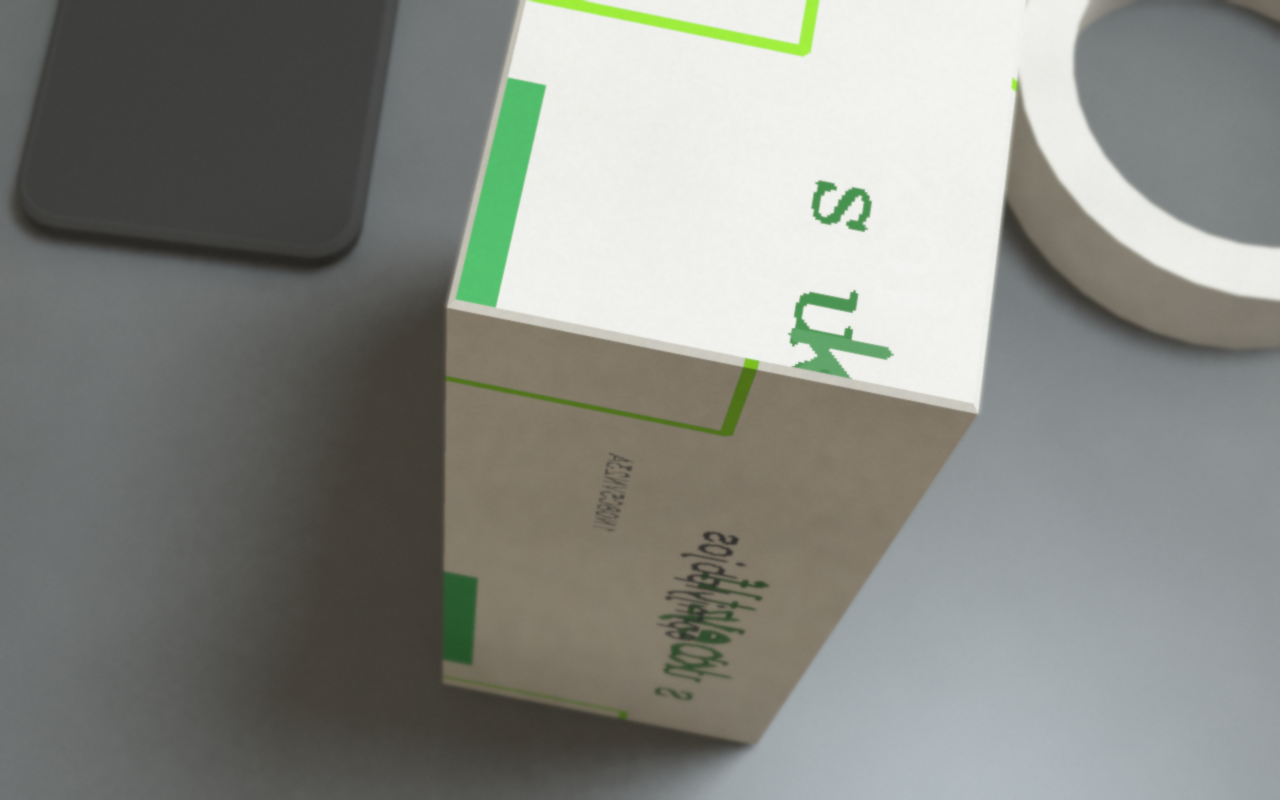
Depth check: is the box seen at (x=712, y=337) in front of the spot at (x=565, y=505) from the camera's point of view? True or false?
true

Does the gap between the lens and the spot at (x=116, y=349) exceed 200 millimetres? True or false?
true

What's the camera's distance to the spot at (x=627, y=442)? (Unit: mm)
about 246 millimetres

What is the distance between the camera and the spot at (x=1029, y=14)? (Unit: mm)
about 414 millimetres

